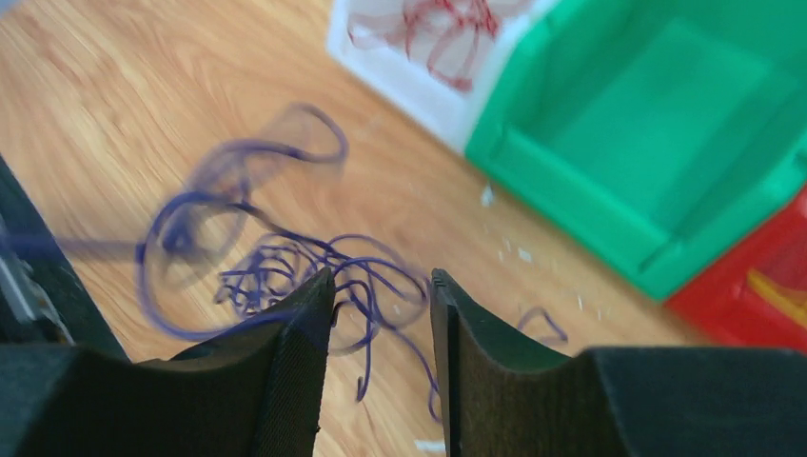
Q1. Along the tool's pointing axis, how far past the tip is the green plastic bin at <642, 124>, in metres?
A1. I'd say 0.122 m.

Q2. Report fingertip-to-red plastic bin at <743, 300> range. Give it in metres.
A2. I'd put it at 0.145 m.

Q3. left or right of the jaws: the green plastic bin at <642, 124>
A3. Right, as far as I can tell.

